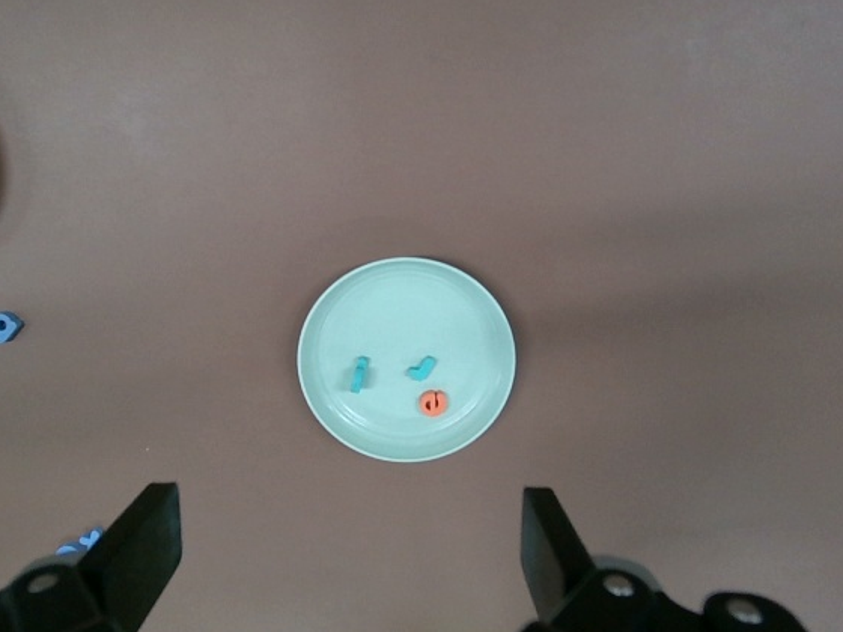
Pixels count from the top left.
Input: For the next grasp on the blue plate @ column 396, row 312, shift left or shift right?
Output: Right
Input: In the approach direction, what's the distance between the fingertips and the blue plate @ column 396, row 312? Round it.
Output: 38 cm
